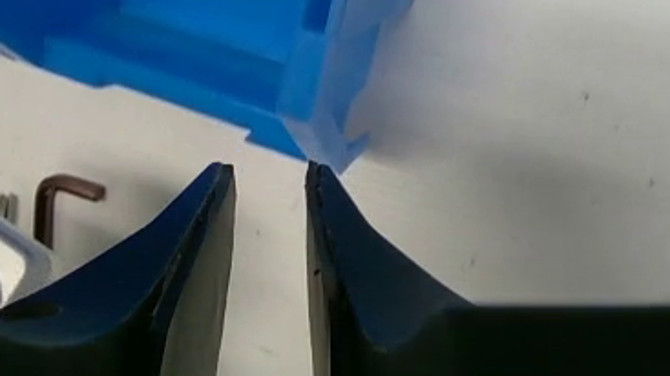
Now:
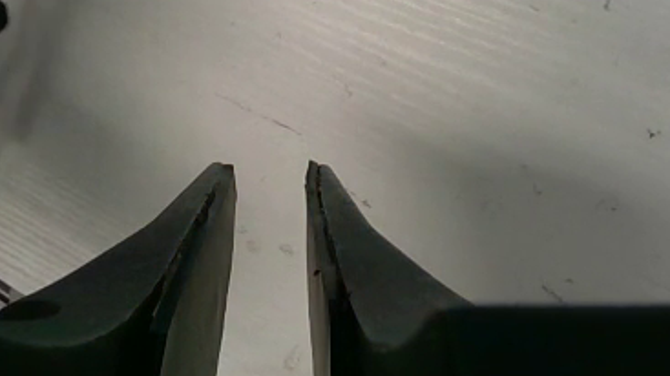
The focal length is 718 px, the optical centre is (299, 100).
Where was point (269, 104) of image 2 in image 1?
[255, 334]
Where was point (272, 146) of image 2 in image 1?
[261, 364]
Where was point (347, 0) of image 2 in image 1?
[302, 261]
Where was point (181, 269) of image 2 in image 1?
on the gripper
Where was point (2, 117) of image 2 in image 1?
hidden
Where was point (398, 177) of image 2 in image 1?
out of view
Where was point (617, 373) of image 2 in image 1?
on the gripper
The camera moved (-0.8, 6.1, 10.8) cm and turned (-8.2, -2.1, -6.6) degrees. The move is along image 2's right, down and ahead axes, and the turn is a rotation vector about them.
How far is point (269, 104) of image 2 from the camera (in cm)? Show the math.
In image 1: (255, 334)
Lens distortion: small
Without the rotation = (255, 334) rotated by (8.2, 2.1, 6.6) degrees = (263, 220)
Disparity in y = 220 - 104 = 116 px
Pixels from centre = 220 - 100 = 120 px
Depth = (focal length * move down - pixels from centre * move ahead) / disparity = (718 * 6.1 - 120 * 10.8) / 116 = (4379.8 - 1296) / 116 = 3083.8 / 116 = 26.6 cm
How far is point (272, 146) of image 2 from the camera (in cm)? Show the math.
In image 1: (261, 364)
Lens distortion: small
Without the rotation = (261, 364) rotated by (8.2, 2.1, 6.6) degrees = (265, 248)
Disparity in y = 248 - 146 = 102 px
Pixels from centre = 248 - 100 = 148 px
Depth = (focal length * move down - pixels from centre * move ahead) / disparity = (718 * 6.1 - 148 * 10.8) / 102 = (4379.8 - 1598.4) / 102 = 2781.4 / 102 = 27.3 cm
